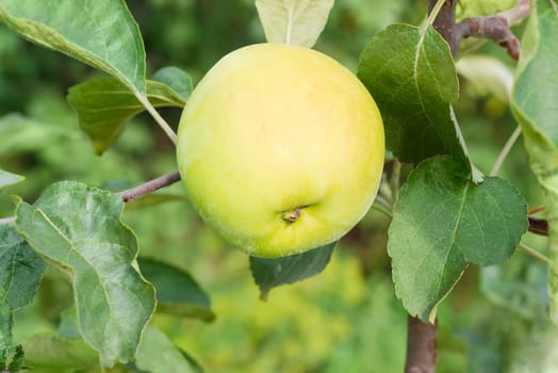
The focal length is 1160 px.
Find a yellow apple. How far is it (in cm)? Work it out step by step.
Position in the image: (281, 148)
Opposite edges: (249, 46), (311, 248)
Apparent size = sqrt((311 - 249)**2 + (248 - 46)**2) = 211 px
Actual size ~ 7.4 cm
Depth = focal length * actual size / apparent size = 1160 * 7.4 / 211 = 40.7 cm
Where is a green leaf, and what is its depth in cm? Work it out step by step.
Position in the image: (93, 262)
Opposite edges: (54, 185), (133, 352)
Apparent size = sqrt((133 - 54)**2 + (352 - 185)**2) = 185 px
Actual size ~ 6.3 cm
Depth = focal length * actual size / apparent size = 1160 * 6.3 / 185 = 39.5 cm
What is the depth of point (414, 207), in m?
0.431
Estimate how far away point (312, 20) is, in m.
0.477
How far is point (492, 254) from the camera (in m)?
0.424
